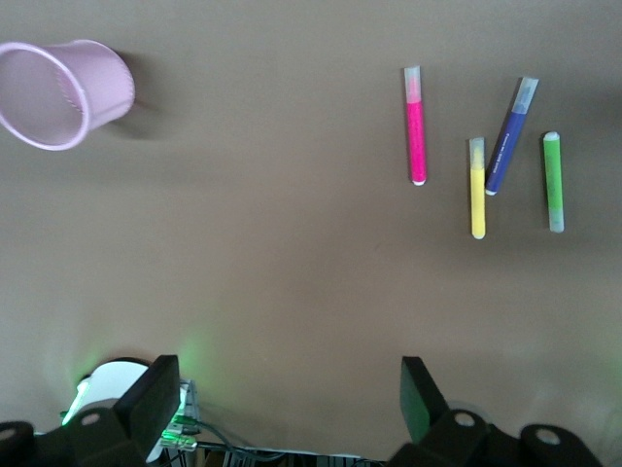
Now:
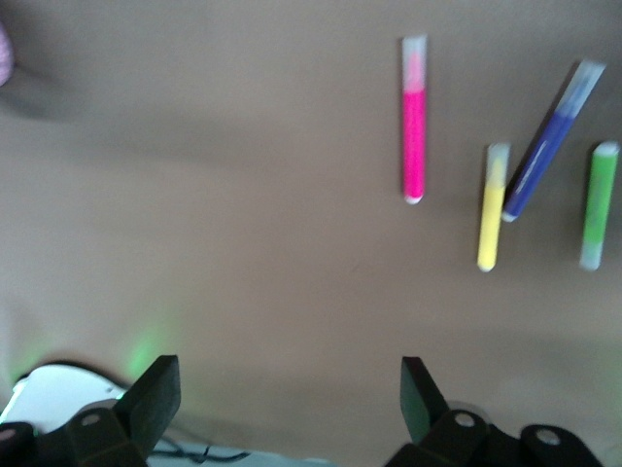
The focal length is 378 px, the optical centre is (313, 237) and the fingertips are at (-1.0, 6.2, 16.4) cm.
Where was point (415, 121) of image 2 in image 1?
[416, 124]
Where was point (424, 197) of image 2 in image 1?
[426, 180]
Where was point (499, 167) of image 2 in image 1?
[478, 153]
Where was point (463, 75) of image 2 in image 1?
[446, 90]
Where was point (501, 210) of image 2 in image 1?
[484, 187]
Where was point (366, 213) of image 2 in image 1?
[384, 197]
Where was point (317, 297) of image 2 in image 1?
[346, 275]
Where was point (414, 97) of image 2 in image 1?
[414, 106]
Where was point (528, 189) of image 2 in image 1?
[501, 169]
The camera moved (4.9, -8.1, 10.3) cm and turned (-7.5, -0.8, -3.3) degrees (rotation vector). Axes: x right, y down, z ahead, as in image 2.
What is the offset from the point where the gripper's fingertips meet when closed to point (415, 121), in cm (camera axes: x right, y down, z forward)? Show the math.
Match in image 1: (416, 124)
Lens distortion: small
With the camera's turn undone = (416, 124) rotated by (7.5, 0.8, 3.3) degrees = (435, 74)
Disparity in y = 74 - 121 = -47 px
Pixels from centre = 74 - 237 = -163 px
Depth = (focal length × move down - pixels from centre × move ahead) / disparity = (378 × (-8.1) - (-163) × 10.3) / (-47) = (-3061.8 - (-1678.9)) / (-47) = -1382.9 / (-47) = 29.4 cm
Right of the camera = (x - centre x) × depth / focal length = (415 - 313) × 29.4 / 378 = 7.9 cm
Down from the camera = (y - centre y) × depth / focal length = (121 - 237) × 29.4 / 378 = -9.0 cm
From the fingertips = (right, down, depth) - fingertips = (7.9, -9.0, 29.4) - (-1.0, 6.2, 16.4) = (8.9, -15.2, 13.0) cm
Between the fingers? no
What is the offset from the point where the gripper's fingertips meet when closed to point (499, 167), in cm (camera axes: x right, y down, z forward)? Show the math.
Match in image 1: (478, 153)
Lens distortion: small
With the camera's turn undone = (478, 153) rotated by (7.5, 0.8, 3.3) degrees = (497, 109)
Disparity in y = 109 - 167 = -58 px
Pixels from centre = 109 - 237 = -128 px
Depth = (focal length × move down - pixels from centre × move ahead) / disparity = (378 × (-8.1) - (-128) × 10.3) / (-58) = (-3061.8 - (-1318.4)) / (-58) = -1743.4 / (-58) = 30.1 cm
Right of the camera = (x - centre x) × depth / focal length = (499 - 313) × 30.1 / 378 = 14.8 cm
Down from the camera = (y - centre y) × depth / focal length = (167 - 237) × 30.1 / 378 = -5.6 cm
From the fingertips = (right, down, depth) - fingertips = (14.8, -5.6, 30.1) - (-1.0, 6.2, 16.4) = (15.8, -11.8, 13.7) cm
Between the fingers? no
